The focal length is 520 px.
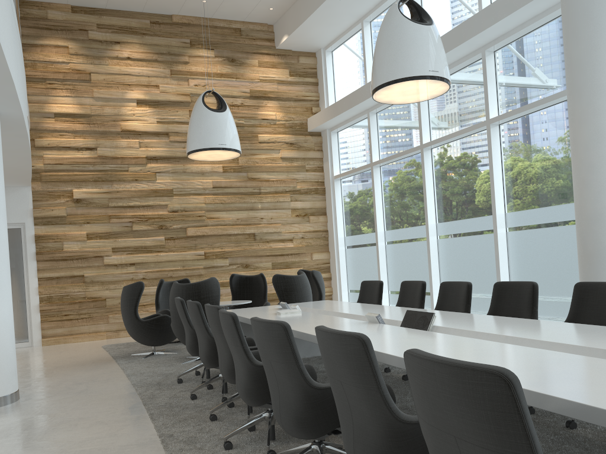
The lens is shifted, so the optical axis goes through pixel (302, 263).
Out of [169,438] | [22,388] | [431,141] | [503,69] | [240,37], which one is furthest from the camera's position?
[240,37]

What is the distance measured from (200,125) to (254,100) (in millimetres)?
3938

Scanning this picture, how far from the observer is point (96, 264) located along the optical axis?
1051 centimetres

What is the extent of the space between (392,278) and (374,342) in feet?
24.2

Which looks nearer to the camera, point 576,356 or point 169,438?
point 576,356

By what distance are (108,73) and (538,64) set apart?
26.5ft

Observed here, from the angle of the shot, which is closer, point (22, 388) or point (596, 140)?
point (596, 140)

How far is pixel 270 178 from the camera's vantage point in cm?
1178

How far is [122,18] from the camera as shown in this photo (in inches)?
424

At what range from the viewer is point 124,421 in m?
4.54

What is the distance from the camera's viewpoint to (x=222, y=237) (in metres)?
11.4

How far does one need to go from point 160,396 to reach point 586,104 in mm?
5317

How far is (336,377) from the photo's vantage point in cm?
229

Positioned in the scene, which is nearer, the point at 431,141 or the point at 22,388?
the point at 22,388

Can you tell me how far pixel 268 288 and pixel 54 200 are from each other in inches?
185

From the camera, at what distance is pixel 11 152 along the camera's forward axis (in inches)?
291

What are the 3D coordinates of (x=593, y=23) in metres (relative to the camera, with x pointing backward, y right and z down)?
(-5.37, 2.97, -2.46)

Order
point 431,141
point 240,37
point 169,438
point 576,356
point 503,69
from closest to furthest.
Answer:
point 576,356, point 169,438, point 503,69, point 431,141, point 240,37

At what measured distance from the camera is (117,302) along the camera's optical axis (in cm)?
1063

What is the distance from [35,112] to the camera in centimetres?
1017

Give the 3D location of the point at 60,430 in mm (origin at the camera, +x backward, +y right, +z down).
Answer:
(-4407, -2040, 1402)

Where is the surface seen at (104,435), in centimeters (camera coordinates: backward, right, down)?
(-416, -157, 137)

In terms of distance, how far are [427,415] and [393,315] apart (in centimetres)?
309
